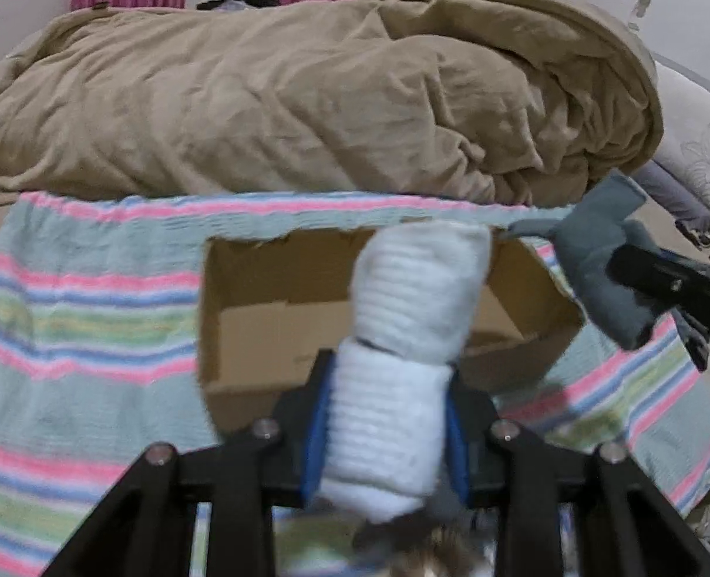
(1) depth from camera for the bunched tan duvet at (296,97)
[cm] Return JSON.
Solution: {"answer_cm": 35.7}
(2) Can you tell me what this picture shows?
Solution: A gripper holds a rolled white fabric item in front of an open cardboard box on a striped cover, with a bunched tan duvet behind and another gripper holding a grey cloth at the right.
(3) Okay, the spot at (356,101) versus the open cardboard box at (266,297): which one's closer to the camera? Return JSON.
Solution: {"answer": "open cardboard box at (266,297)"}
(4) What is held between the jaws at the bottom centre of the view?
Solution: A rolled, ribbed white fabric item
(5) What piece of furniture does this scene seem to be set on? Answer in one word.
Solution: Bed
